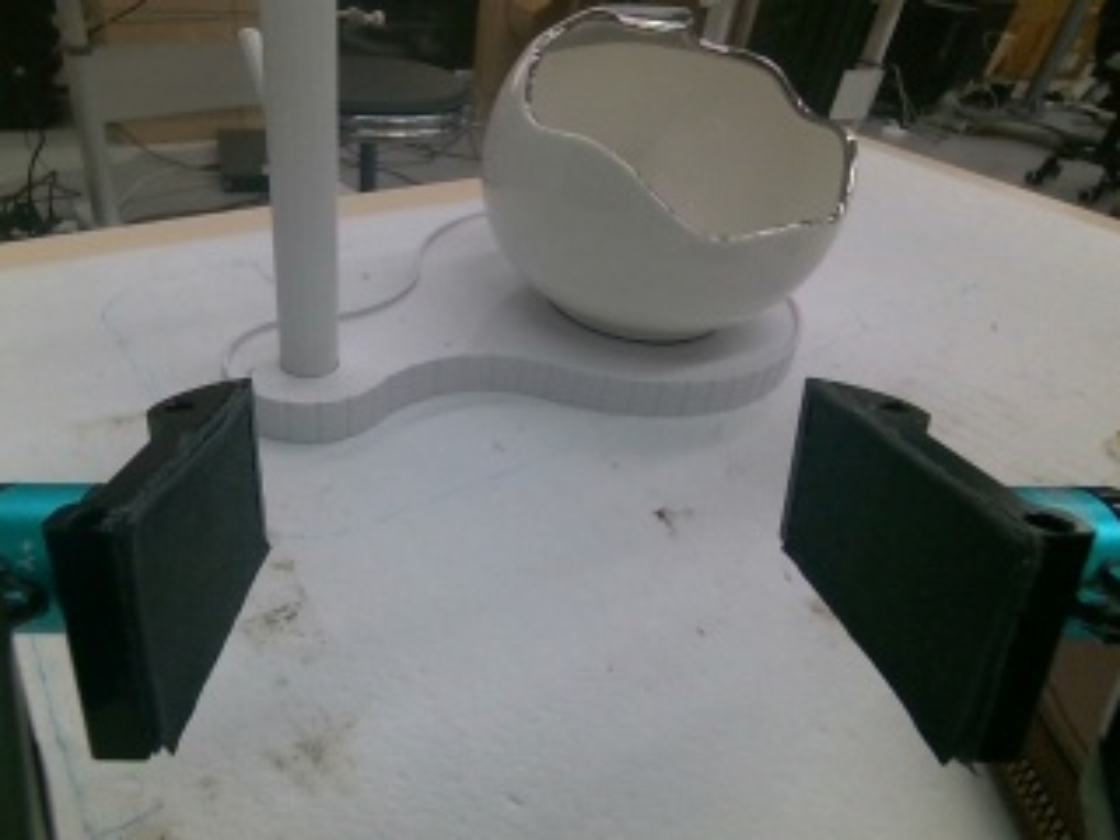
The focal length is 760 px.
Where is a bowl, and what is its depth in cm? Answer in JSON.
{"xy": [670, 173], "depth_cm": 33.9}
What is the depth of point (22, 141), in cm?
218.3
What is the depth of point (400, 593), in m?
0.205
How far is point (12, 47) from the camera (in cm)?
216.6
